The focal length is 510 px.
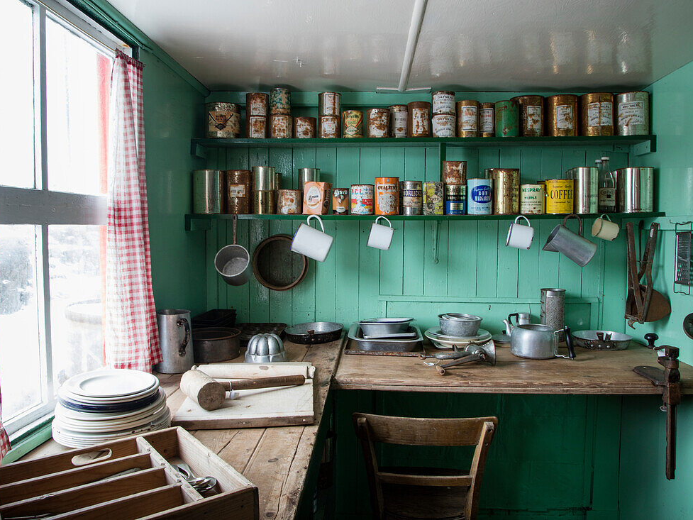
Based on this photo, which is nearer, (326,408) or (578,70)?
(326,408)

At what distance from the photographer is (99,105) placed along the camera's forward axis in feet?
5.99

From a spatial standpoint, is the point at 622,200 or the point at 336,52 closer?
the point at 336,52

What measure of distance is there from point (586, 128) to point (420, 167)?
818 millimetres

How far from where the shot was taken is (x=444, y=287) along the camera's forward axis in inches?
109

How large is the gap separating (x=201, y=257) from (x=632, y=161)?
2329 mm

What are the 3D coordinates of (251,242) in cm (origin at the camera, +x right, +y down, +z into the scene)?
(-52, -9, 277)

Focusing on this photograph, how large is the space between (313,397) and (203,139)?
145 cm

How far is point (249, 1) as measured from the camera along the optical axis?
164 cm

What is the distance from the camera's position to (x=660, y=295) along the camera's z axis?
2447 mm

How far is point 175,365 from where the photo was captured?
79.1 inches

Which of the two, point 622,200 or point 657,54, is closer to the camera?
point 657,54

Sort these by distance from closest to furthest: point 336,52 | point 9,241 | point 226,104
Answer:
1. point 9,241
2. point 336,52
3. point 226,104

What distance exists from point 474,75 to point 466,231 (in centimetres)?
79

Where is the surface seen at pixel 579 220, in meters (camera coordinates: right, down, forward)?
(1.10, -0.18, 2.42)

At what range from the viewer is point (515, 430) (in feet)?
9.09

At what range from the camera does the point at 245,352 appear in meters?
2.35

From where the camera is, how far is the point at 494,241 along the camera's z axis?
2750 mm

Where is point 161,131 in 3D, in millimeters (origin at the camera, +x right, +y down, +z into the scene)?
(-795, -551, 2173)

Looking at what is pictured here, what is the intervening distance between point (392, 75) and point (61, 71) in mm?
1399

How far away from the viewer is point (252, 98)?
2.50 metres

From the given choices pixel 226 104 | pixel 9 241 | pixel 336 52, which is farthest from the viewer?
pixel 226 104

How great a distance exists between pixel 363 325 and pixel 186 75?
146 centimetres
